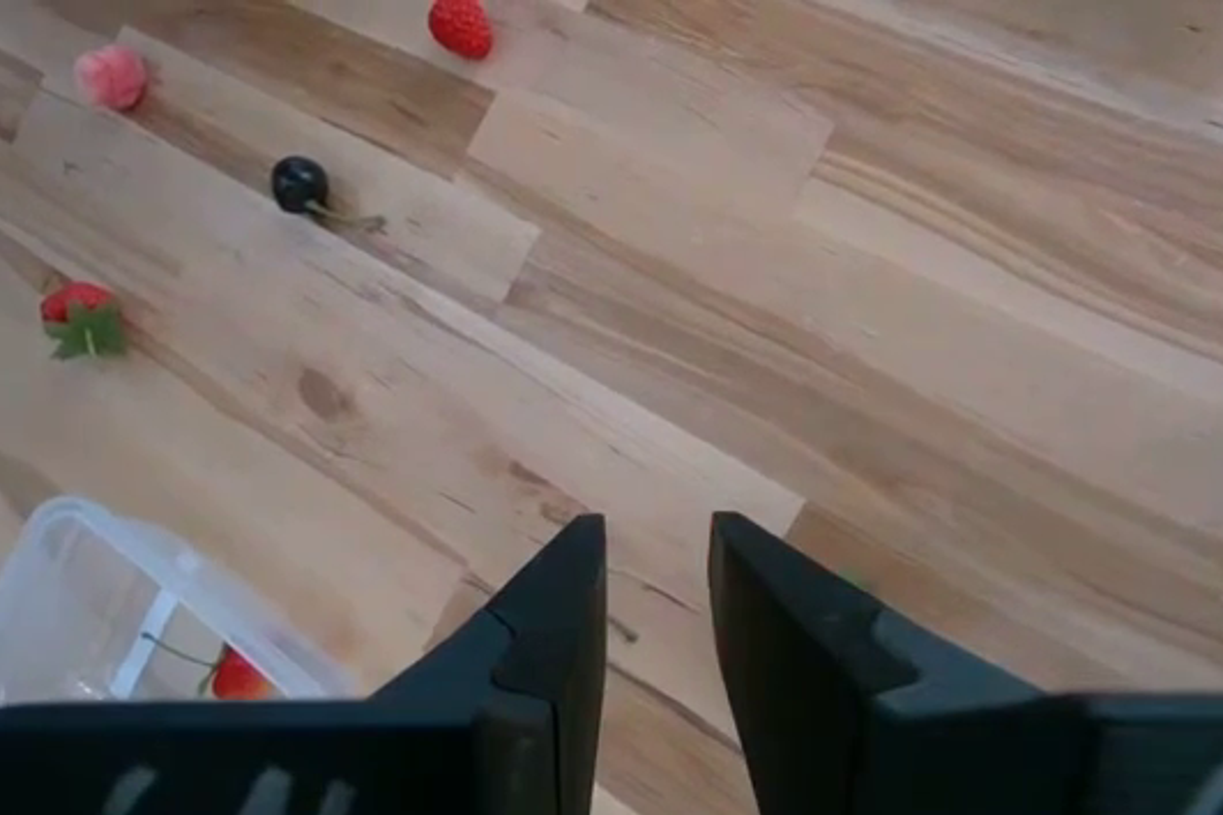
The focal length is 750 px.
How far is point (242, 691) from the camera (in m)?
0.325
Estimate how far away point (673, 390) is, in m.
0.288
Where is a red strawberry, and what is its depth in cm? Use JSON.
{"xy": [475, 44], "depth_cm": 31.9}
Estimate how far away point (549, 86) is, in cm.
31.5
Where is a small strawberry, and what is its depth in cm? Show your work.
Position in the image: (81, 307)
Edges: (77, 281), (85, 354)
Apparent span = √((85 - 77)² + (354 - 281)²) = 73 px
Actual span ≈ 3.5 cm
Depth = focal length · actual span / apparent span = 750 · 3.5 / 73 = 36.0 cm
